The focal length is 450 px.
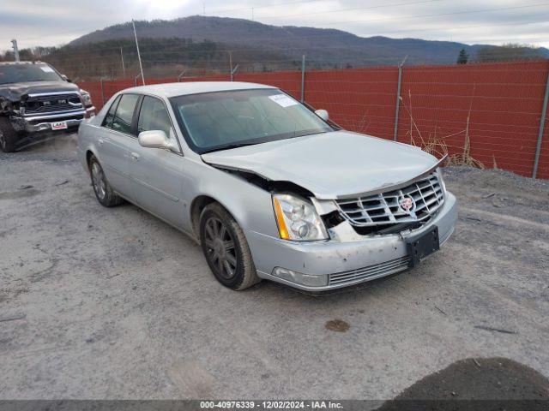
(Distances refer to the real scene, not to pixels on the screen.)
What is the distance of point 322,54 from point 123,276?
16.8 meters

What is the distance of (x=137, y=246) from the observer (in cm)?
466

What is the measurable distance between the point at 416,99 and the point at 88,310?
7668mm

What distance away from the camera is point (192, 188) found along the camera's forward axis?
3732 millimetres

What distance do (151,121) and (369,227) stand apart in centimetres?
256

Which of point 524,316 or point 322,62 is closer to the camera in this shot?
point 524,316

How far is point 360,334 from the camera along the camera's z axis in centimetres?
298

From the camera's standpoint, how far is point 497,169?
24.5ft

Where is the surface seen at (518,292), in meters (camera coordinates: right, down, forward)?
(1.86, 0.66, 3.45)

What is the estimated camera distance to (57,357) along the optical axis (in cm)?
287

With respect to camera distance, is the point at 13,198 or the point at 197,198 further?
the point at 13,198

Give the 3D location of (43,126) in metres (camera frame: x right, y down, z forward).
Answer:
(-5.18, -1.78, 10.12)

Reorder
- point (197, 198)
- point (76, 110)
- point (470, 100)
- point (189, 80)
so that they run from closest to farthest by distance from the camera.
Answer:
point (197, 198) → point (470, 100) → point (76, 110) → point (189, 80)

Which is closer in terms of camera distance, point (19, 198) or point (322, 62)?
point (19, 198)

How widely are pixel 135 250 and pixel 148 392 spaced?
2227mm

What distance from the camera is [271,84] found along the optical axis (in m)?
11.9

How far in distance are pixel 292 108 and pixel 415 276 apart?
2.13 meters

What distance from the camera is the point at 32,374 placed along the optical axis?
2.72 metres

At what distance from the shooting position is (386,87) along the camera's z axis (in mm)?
9492

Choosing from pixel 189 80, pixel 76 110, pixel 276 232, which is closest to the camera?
pixel 276 232

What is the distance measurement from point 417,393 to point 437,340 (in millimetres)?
539

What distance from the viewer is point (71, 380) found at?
2.65 m

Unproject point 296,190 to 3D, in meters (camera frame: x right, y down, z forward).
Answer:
(0.15, -0.10, 3.10)
